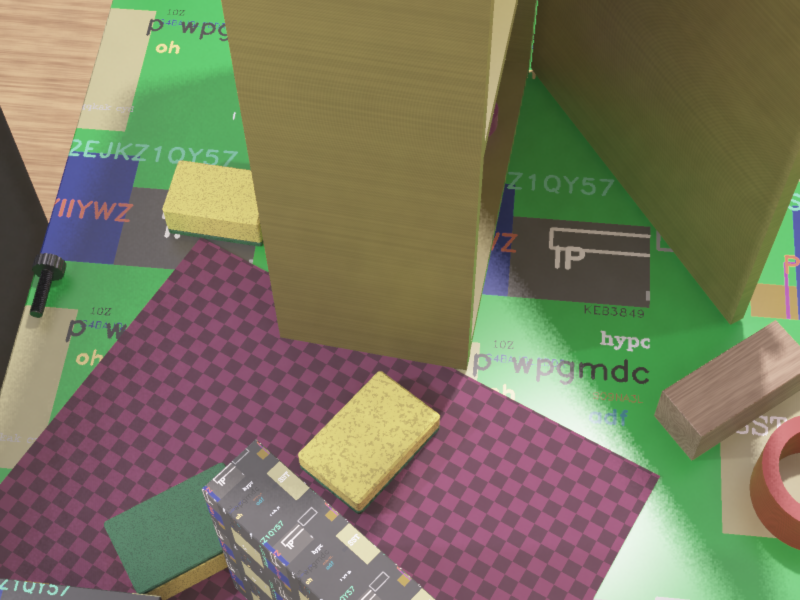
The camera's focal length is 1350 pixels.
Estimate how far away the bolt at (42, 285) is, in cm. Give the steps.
Actual span ~ 5.9 cm
Endpoints: (32, 316), (53, 255)
Span in pixels = sqrt((53 - 32)**2 + (316 - 255)**2) = 65 px
Distance from the camera = focal length * actual span / span in pixels = 1350 * 5.9 / 65 = 122.5 cm
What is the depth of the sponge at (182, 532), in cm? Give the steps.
Actual span ~ 7.7 cm
Endpoints: (162, 492), (205, 578)
Span in pixels = sqrt((205 - 162)**2 + (578 - 492)**2) = 96 px
Distance from the camera = focal length * actual span / span in pixels = 1350 * 7.7 / 96 = 108.3 cm
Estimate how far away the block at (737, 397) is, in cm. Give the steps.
Actual span ~ 6.2 cm
Endpoints: (713, 359), (752, 420)
Span in pixels = sqrt((752 - 713)**2 + (420 - 359)**2) = 72 px
Distance from the camera = focal length * actual span / span in pixels = 1350 * 6.2 / 72 = 116.2 cm
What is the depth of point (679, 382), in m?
1.113
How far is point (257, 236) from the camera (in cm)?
122.9
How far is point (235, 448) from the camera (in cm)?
113.7
